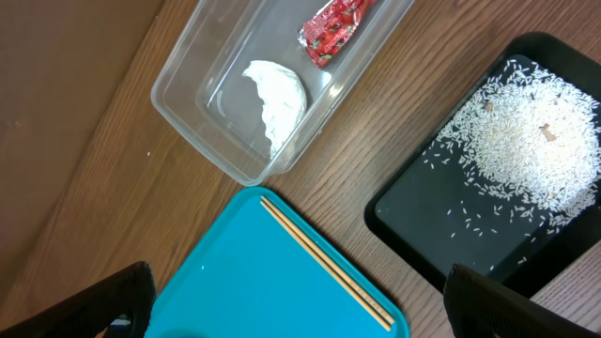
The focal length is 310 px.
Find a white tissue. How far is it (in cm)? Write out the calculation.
Position in the image: (280, 89)
Opposite edges: (263, 109), (306, 94)
Span in pixels = √((306 - 263)² + (109 - 94)²) = 46 px
True span ≈ 5.8 cm
Depth = focal length · true span / span in pixels = 310 · 5.8 / 46 = 39.1 cm
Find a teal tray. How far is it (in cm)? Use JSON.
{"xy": [249, 289], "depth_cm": 45.7}
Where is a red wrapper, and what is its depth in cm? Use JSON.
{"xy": [329, 29], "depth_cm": 37.8}
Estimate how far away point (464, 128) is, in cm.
35.8
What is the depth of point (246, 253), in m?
0.46
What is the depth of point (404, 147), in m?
0.38
